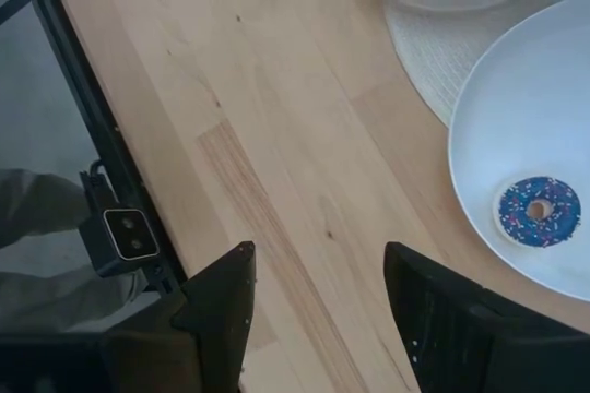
If the camera turned away from the dark blue sprinkled donut at (539, 212) by mistake, from which edge of the view would the dark blue sprinkled donut at (539, 212) leave, left or right?
=> right
To make more packing room between the gripper and the dark blue sprinkled donut at (539, 212), which direction should the dark blue sprinkled donut at (539, 212) be pushed, as seen from the camera, right or left?
=> right
